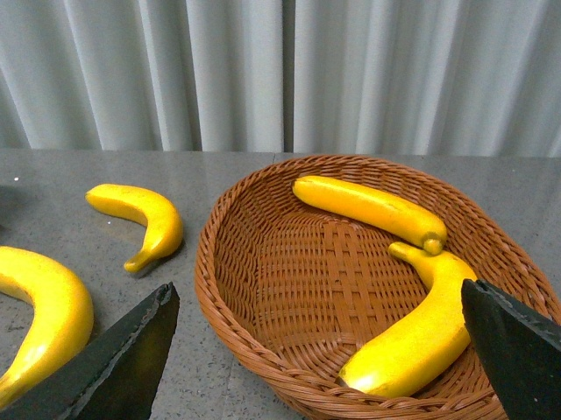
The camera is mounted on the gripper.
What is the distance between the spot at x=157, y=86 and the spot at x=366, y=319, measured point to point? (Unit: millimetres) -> Roughly 510 millimetres
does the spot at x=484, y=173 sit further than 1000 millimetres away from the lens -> Nope
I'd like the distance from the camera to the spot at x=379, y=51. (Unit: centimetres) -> Roughly 56.4 centimetres
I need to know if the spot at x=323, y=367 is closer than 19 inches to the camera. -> Yep
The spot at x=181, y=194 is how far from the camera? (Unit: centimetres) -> Roughly 50.2 centimetres
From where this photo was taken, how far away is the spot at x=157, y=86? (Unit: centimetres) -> Roughly 58.7 centimetres
